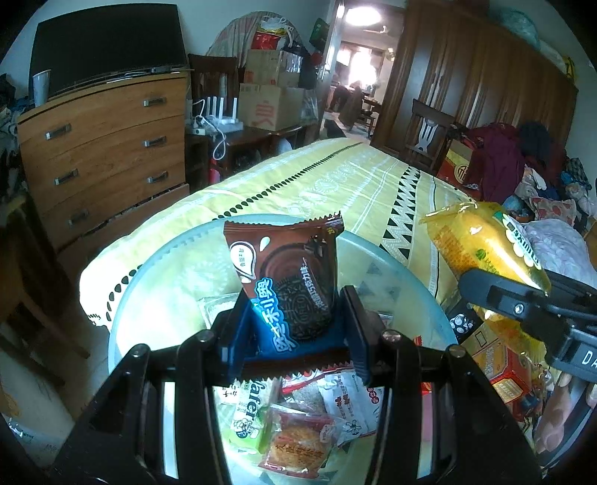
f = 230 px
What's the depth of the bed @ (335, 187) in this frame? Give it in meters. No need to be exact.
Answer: 0.68
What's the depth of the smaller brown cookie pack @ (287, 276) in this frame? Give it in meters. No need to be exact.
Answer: 0.10
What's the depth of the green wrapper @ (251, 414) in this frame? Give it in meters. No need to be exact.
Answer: 0.17
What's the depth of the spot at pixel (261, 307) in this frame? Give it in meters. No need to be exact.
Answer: 0.09
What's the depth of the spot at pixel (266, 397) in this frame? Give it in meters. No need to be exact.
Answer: 0.18
